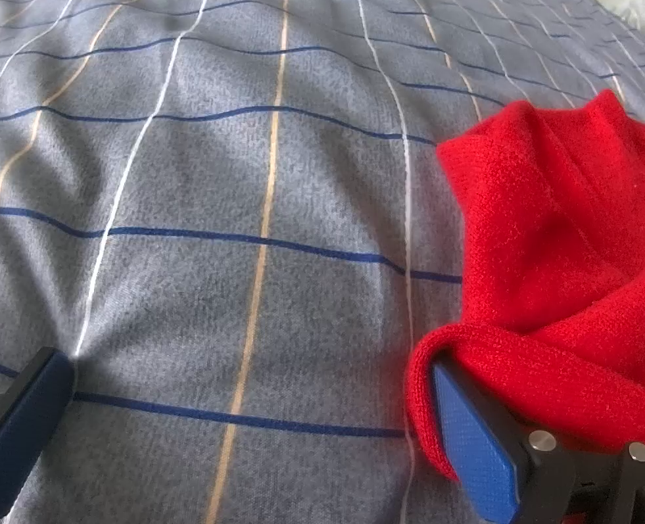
**Question:** What's the depth of the grey checked bedspread near (x=180, y=196) in this frame (inches)? Reply in plain English.
**Answer:** Estimated at 4.5 inches.

**Question:** What is the direct line distance between the grey checked bedspread near (x=180, y=196) and the point at (x=27, y=453) (inches)? Reply in plain English.
**Answer:** roughly 3.2 inches

**Question:** Do you think the point at (x=81, y=208) or the point at (x=87, y=450) is closer to the camera? Reply in plain English.
**Answer:** The closer one is the point at (x=87, y=450).

**Question:** Find the distance between the point at (x=27, y=453) and the camera. Give it in inches. Reply in plain English.
**Answer:** I'd say 2.4 inches.

**Question:** Depth reading at the point at (x=300, y=453) (inches)? Reply in plain English.
**Answer:** Roughly 3.2 inches from the viewpoint.

**Question:** So which is further, the point at (x=496, y=130) or the point at (x=139, y=507)? Reply in plain English.
**Answer:** The point at (x=496, y=130) is the farther one.

**Question:** Distance from the point at (x=300, y=453) to the point at (x=81, y=208) (inches)? Reply in plain English.
**Answer:** 3.7 inches or so.

